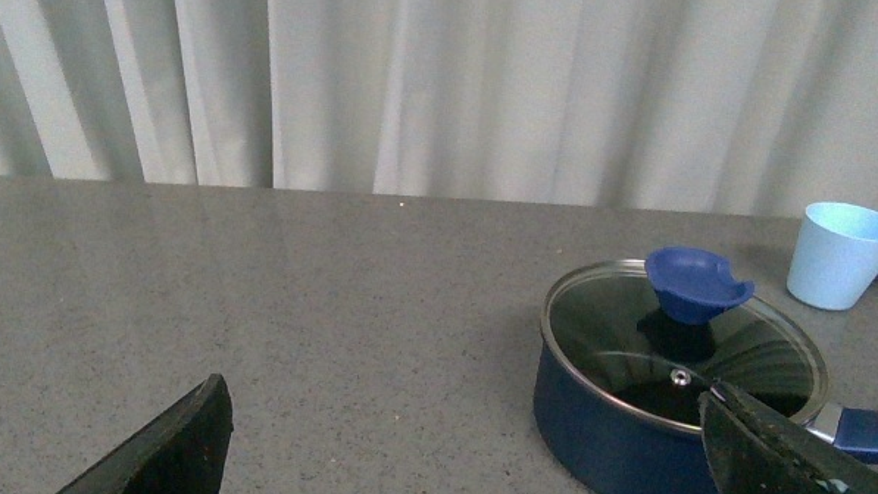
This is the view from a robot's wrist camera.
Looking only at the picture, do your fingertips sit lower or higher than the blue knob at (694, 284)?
Lower.
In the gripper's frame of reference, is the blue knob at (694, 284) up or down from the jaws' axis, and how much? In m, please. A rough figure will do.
Down 0.11 metres.
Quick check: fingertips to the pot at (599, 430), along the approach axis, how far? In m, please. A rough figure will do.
~0.17 metres.
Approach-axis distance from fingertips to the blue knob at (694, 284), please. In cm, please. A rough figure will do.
~23 centimetres.
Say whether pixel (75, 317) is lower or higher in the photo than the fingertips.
Higher.
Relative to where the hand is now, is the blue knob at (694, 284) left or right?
Right.
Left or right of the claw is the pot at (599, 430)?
Right.
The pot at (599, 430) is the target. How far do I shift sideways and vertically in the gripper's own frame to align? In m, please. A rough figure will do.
Right 0.10 metres, then down 0.18 metres.
